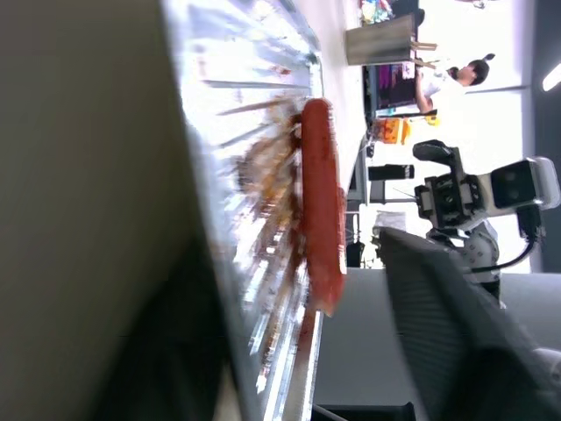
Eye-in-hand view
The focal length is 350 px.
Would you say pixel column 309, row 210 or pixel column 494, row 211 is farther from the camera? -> pixel column 494, row 211
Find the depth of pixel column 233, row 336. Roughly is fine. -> 0.07 meters
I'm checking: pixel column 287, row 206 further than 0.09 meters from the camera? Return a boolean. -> true
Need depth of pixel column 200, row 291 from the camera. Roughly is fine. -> 0.07 meters
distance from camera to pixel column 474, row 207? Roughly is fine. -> 0.34 meters
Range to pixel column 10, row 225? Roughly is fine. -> 0.05 meters
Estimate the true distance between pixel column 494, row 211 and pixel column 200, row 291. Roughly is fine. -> 0.35 meters
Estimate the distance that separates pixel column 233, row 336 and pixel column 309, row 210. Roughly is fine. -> 0.09 meters
